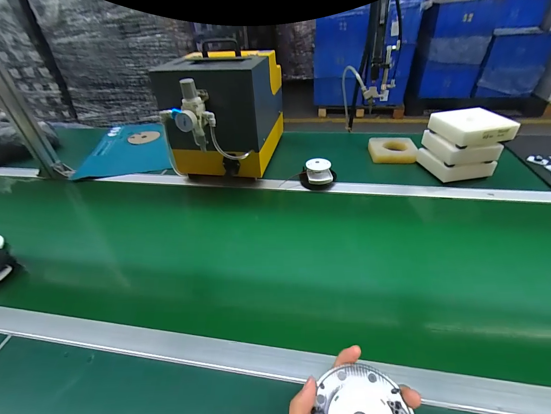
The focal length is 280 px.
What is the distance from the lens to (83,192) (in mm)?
917

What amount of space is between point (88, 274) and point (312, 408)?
1.038 metres

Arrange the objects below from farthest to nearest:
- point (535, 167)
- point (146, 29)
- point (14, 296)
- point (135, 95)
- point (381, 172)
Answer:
1. point (135, 95)
2. point (146, 29)
3. point (381, 172)
4. point (535, 167)
5. point (14, 296)

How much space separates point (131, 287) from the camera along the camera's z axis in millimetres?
1158

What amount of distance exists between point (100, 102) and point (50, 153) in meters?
1.815

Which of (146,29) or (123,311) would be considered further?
(146,29)

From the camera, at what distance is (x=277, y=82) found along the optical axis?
822 mm

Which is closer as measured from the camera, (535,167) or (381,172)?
(535,167)

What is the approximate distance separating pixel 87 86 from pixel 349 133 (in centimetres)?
221.2

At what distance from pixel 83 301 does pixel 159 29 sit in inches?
69.19

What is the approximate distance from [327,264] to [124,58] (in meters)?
2.067

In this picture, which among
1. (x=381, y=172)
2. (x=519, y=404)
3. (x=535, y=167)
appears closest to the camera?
(x=519, y=404)

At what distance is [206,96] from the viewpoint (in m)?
0.631

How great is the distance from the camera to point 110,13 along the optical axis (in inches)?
73.13

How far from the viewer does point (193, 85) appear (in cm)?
59.1

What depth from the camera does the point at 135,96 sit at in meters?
2.179

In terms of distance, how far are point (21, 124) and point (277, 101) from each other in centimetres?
70.6

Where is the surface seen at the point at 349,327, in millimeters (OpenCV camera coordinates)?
(277, 447, 1027)

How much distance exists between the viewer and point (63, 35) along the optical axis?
2.000 m

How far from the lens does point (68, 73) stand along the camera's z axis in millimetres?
2193

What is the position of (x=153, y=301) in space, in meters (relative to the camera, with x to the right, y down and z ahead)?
(-0.515, 0.397, 1.167)

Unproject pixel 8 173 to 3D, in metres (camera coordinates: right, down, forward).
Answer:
(-0.930, -0.118, 0.966)

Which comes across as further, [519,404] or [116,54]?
[116,54]
